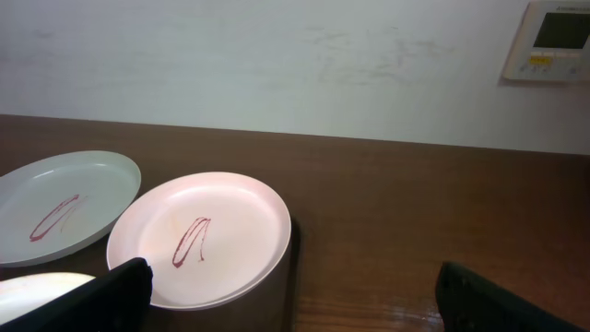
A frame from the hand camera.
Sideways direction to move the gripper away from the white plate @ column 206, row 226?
Right

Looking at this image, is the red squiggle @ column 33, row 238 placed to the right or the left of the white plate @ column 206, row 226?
Left

